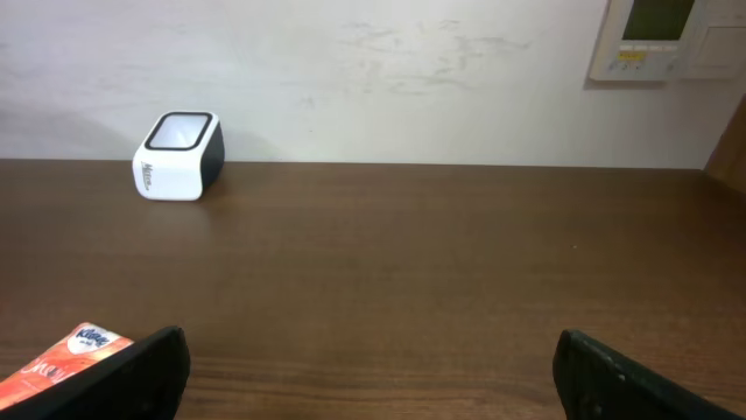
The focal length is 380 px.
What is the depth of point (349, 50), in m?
0.55
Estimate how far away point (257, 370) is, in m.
0.28
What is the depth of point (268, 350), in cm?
29.9
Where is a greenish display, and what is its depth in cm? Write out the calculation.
Position in the image: (659, 16)
Edge pixels: (628, 20), (687, 20)
Size in the image = 687 - 628 = 59 px
Physical size ≈ 8.2 cm
Depth = focal length * physical size / size in the image = 380 * 8.2 / 59 = 52.8 cm
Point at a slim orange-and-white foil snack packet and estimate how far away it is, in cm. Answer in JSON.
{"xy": [91, 343], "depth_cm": 26.7}
